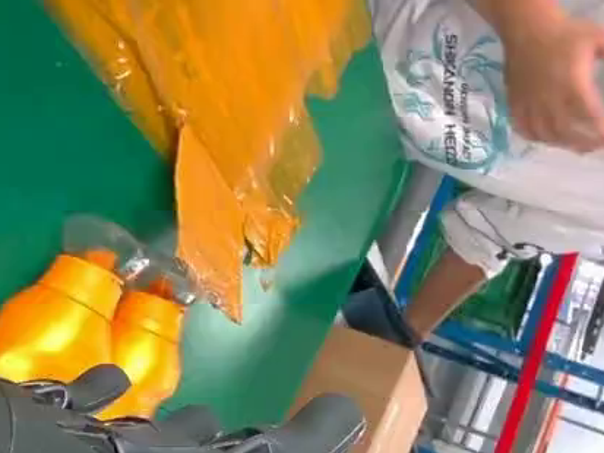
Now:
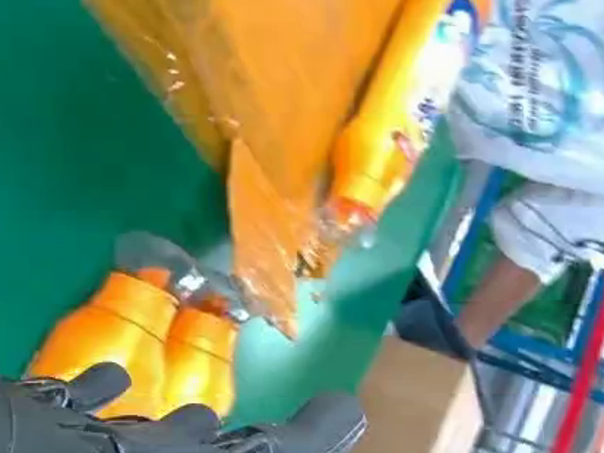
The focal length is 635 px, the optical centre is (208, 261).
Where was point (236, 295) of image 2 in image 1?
[181, 278]
